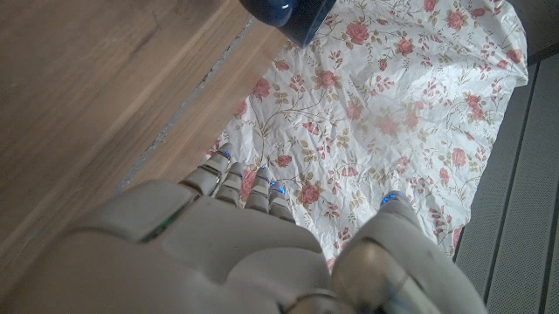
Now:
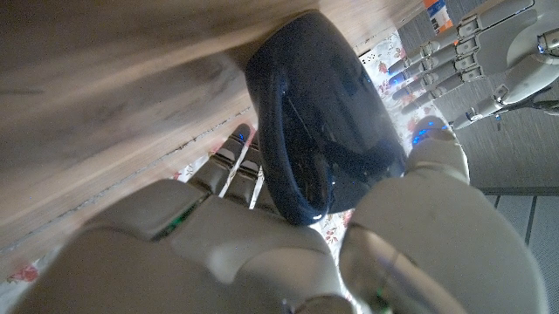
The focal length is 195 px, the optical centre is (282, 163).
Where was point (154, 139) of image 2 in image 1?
[175, 48]
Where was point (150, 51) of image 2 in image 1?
out of view
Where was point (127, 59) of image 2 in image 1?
out of view
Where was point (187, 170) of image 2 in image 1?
[223, 135]
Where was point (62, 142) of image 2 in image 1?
[116, 11]
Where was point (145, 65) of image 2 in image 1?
out of view
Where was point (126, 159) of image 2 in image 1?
[164, 72]
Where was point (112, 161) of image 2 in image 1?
[155, 69]
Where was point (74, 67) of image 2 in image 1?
out of view
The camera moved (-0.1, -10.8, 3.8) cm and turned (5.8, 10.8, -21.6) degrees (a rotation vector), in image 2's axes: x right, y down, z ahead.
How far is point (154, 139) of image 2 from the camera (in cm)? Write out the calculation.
In image 1: (175, 48)
Lens distortion: small, but non-square pixels can throw off triangulation
Depth by eye ~ 14.7 cm
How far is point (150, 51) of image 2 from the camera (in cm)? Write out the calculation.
In image 1: out of view, so can't triangulate
Depth by eye ~ 6.4 cm
